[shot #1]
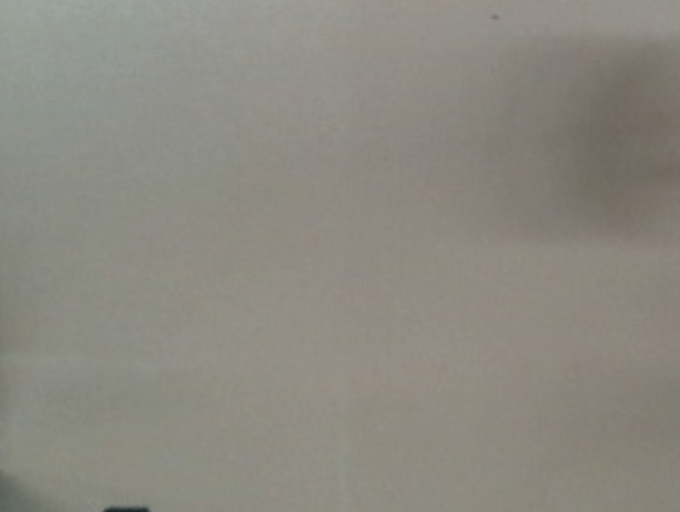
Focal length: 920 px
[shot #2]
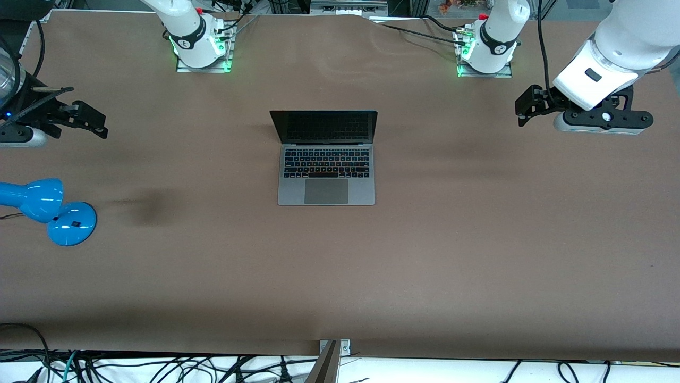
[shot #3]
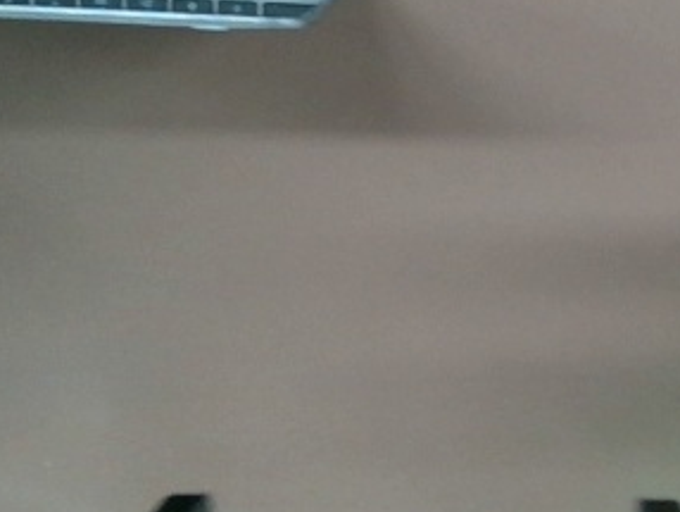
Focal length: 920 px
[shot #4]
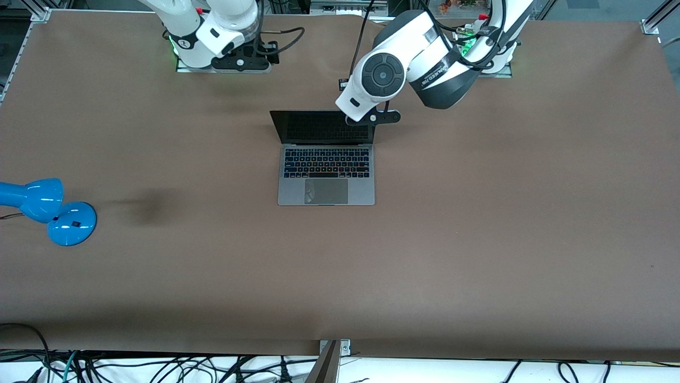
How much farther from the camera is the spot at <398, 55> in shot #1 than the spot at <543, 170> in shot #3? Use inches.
5 in

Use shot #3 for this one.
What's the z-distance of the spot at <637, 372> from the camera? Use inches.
18 in

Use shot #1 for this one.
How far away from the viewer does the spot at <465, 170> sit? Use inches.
22 in

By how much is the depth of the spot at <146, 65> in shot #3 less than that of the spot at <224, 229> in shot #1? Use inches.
7 in

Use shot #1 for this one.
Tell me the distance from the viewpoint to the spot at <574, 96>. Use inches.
21 in

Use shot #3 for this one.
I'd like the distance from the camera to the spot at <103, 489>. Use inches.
20 in

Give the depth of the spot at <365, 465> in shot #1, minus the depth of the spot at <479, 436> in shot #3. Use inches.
6 in

